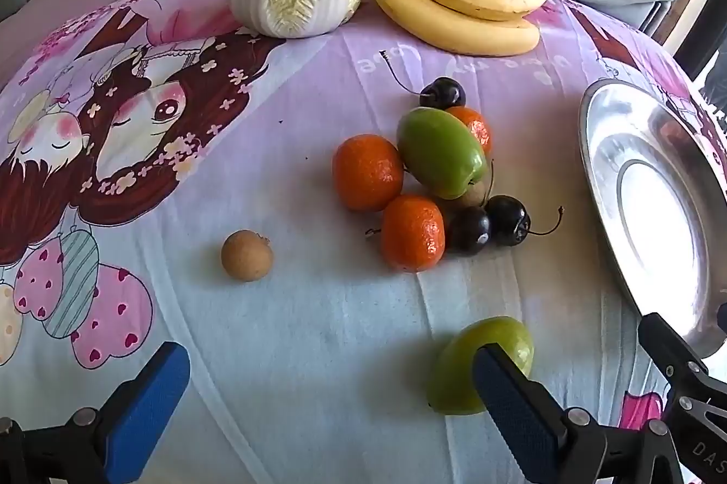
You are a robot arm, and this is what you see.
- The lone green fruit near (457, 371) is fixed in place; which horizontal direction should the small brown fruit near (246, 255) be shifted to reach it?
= right
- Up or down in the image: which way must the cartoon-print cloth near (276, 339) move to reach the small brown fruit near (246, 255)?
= up
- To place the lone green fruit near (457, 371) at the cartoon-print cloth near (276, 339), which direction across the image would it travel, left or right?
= left
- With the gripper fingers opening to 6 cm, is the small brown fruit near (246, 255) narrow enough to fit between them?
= yes
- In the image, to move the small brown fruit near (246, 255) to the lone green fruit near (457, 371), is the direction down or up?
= down
